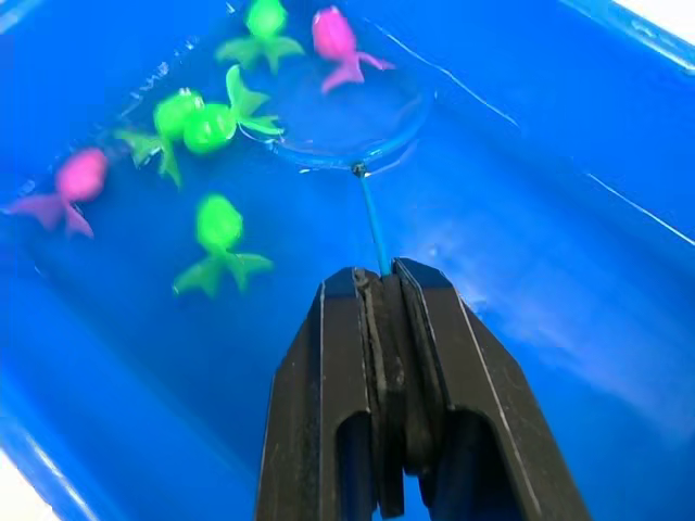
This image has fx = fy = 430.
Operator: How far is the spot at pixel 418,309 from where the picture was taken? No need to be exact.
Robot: 7 centimetres.
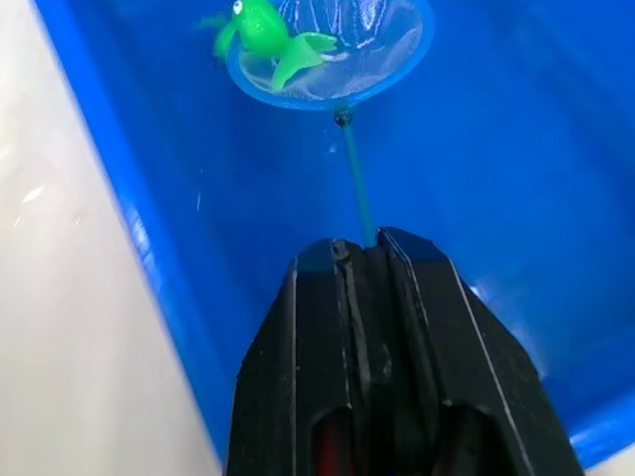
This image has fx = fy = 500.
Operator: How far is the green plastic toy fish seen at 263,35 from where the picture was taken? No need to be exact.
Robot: 18 centimetres.
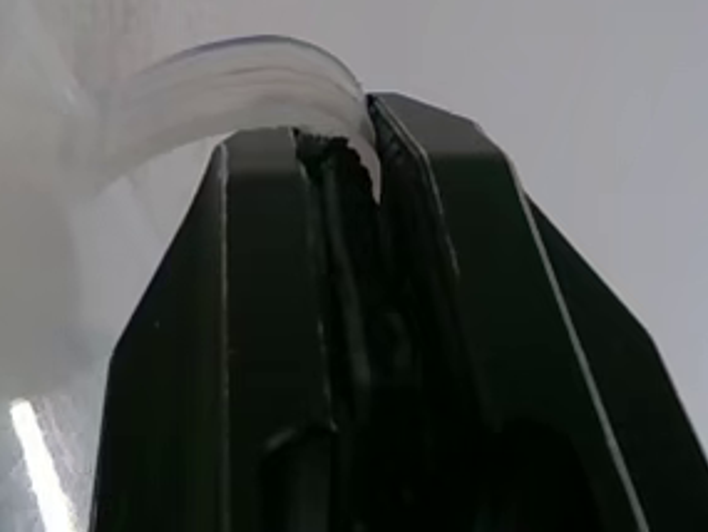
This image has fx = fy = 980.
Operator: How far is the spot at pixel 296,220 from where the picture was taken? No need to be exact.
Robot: 7 centimetres.
